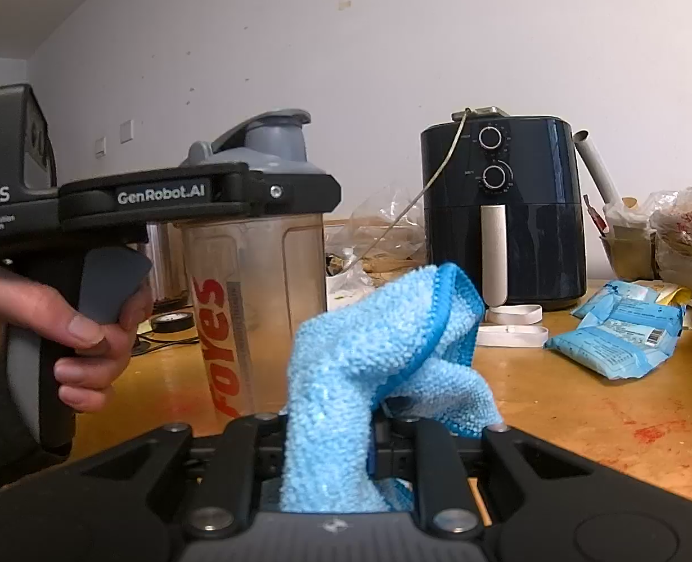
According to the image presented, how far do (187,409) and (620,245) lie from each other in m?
0.70

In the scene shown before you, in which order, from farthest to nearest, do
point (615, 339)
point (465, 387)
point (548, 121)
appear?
point (548, 121), point (615, 339), point (465, 387)

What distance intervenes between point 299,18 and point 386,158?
0.56 m

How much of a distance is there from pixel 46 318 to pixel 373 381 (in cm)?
15.7

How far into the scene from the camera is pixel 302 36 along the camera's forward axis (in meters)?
1.12

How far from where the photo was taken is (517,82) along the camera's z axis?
0.90 meters

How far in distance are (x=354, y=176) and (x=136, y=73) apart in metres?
1.14

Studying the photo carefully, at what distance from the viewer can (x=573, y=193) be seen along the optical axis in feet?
1.81

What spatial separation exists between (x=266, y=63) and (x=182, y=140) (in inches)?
17.15

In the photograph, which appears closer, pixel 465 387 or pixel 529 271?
pixel 465 387

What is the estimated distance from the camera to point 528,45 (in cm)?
86.4

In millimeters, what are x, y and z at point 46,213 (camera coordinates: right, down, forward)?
(-125, -30, 141)

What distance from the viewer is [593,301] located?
50.1 centimetres

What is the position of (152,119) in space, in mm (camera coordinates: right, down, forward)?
(-764, -651, 1450)

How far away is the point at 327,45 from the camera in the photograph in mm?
1097

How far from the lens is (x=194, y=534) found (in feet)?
0.16

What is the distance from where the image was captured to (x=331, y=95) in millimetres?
1121

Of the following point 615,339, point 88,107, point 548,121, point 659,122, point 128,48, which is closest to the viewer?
point 615,339

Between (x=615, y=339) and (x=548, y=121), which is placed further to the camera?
(x=548, y=121)

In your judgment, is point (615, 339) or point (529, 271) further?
point (529, 271)

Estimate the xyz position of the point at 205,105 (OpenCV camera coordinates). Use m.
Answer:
(-0.487, -0.623, 1.321)

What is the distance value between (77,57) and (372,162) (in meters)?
1.83

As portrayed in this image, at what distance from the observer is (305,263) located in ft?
0.72
